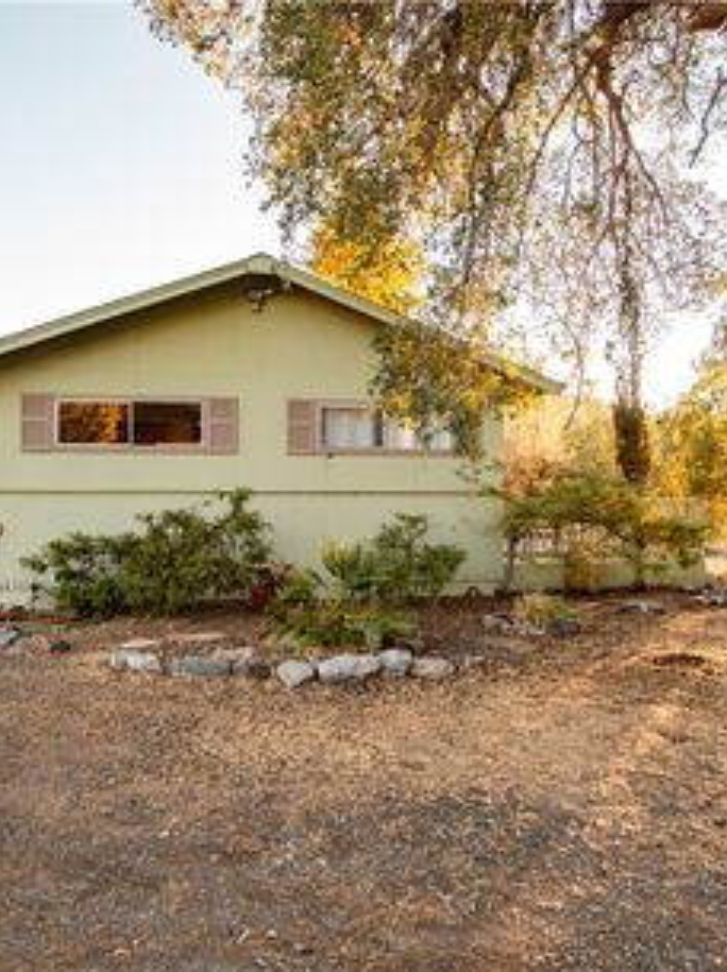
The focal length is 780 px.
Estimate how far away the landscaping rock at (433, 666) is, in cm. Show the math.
Endpoints: (410, 668), (455, 669)
True size ~ 35.9 cm
Apparent size = sqrt((455 - 410)**2 + (669 - 668)**2) = 45 px
Depth = focal length * true size / apparent size = 780 * 35.9 / 45 = 622.3 cm
